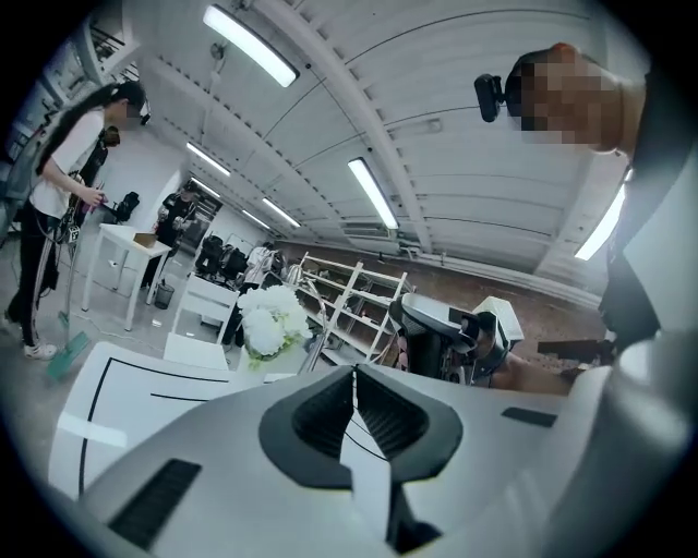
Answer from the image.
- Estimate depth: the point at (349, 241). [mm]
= 4112
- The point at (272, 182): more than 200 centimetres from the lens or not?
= Yes.
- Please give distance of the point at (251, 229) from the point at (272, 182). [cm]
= 213.2
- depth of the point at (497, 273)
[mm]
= 2096
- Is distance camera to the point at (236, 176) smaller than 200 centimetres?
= No.
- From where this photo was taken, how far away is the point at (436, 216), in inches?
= 89.1
